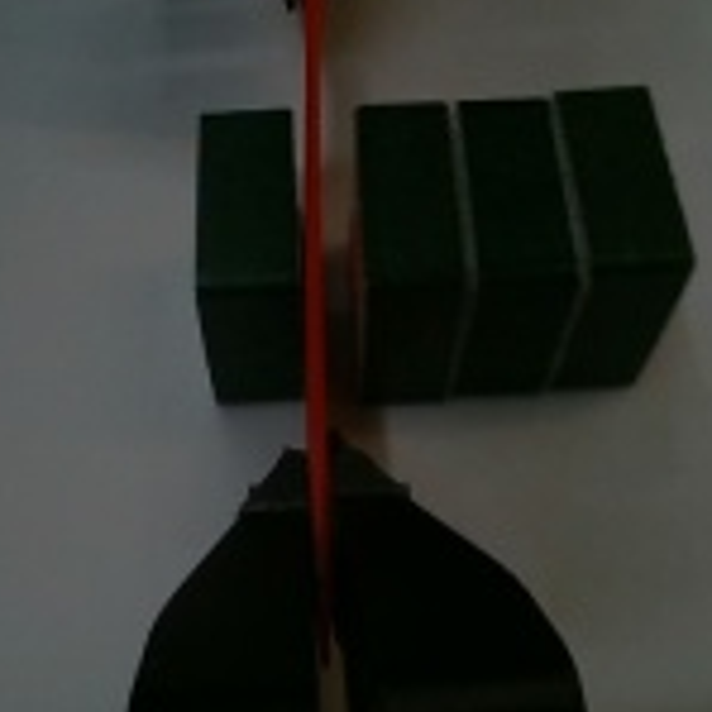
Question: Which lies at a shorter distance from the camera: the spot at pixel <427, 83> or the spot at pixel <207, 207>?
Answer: the spot at pixel <207, 207>

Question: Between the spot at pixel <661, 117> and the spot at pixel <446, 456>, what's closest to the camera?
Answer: the spot at pixel <446, 456>

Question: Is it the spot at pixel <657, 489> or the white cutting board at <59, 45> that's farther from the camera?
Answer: the white cutting board at <59, 45>

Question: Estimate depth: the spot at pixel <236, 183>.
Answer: about 14.3cm

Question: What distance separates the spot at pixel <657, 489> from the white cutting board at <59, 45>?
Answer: about 18.1cm

